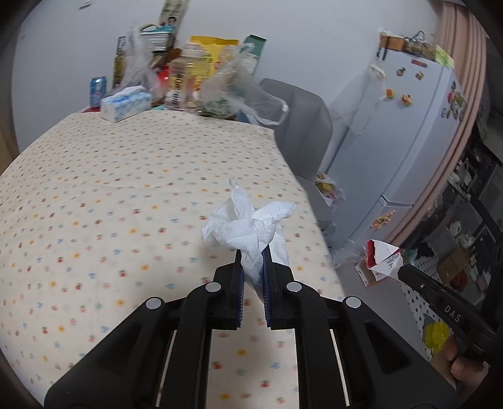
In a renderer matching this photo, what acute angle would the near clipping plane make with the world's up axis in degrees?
39
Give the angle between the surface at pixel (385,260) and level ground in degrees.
57
